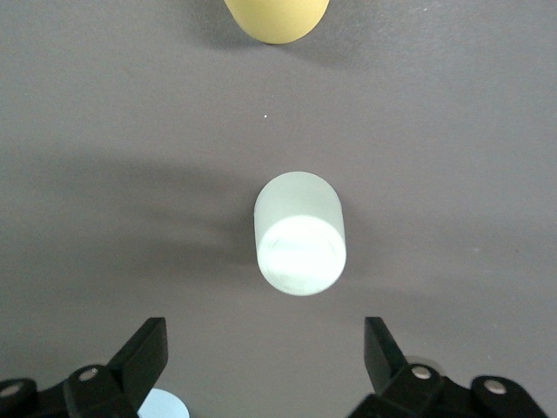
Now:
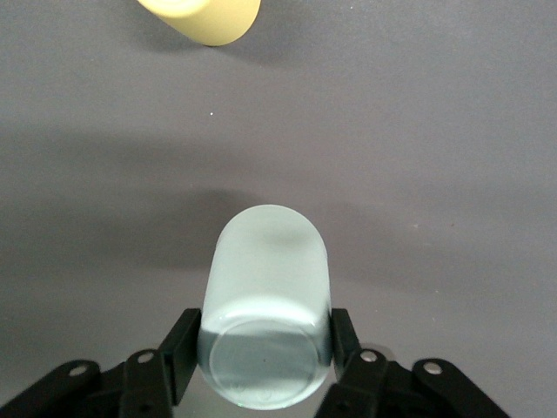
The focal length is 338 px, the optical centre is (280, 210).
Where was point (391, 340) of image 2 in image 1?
hidden
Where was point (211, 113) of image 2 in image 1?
[266, 116]
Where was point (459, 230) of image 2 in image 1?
[524, 257]
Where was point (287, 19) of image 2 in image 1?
[355, 19]
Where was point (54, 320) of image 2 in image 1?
[73, 334]
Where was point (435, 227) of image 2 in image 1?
[498, 252]
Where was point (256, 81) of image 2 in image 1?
[316, 83]
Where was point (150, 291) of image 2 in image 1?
[181, 307]
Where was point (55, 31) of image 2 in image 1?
[109, 23]
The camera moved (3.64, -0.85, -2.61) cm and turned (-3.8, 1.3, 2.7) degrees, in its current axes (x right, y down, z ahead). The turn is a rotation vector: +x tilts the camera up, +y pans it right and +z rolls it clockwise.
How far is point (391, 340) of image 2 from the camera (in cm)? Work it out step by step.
In image 1: hidden, so can't triangulate
Estimated depth ~ 38.3 cm
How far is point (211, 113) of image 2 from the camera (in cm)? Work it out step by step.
In image 1: (266, 116)
Lens distortion: small
Without the rotation = (266, 116) rotated by (3.8, -1.3, -2.7) degrees = (253, 92)
Disparity in x = 253 - 211 = 42 px
Pixels from centre = 253 - 280 = -27 px
Depth = (focal length * move right - pixels from centre * move ahead) / disparity = (338 * 3.64 - (-27) * (-2.61)) / 42 = (1230.32 - 70.47) / 42 = 1159.85 / 42 = 27.6 cm
